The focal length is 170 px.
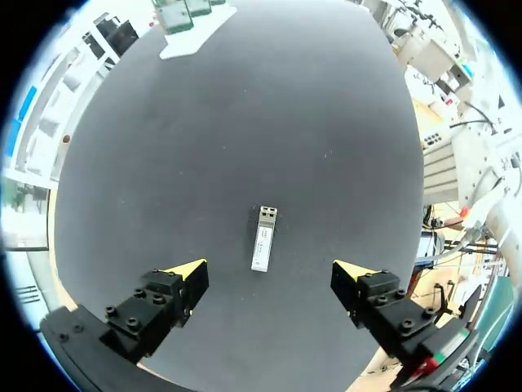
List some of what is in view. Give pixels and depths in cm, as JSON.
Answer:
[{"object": "module", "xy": [263, 236], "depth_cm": 14.2}]

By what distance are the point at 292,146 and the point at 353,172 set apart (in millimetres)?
68

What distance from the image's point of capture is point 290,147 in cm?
16.1

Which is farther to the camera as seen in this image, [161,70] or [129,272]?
[161,70]

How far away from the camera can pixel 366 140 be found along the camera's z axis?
0.165 m

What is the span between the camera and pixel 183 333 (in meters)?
0.130

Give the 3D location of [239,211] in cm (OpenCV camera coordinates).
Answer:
(-2.7, 1.0, 15.3)

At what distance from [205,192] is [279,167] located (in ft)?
0.243

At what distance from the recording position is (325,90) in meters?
0.173

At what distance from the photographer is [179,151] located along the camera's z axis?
160 mm

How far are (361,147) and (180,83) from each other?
0.808ft

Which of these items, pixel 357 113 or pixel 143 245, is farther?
pixel 357 113

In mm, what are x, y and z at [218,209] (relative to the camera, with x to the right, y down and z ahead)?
(-47, 9, 153)

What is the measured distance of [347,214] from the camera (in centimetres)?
15.3

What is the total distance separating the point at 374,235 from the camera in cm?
15.0

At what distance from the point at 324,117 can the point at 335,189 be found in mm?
81

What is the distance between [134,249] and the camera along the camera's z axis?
143 millimetres
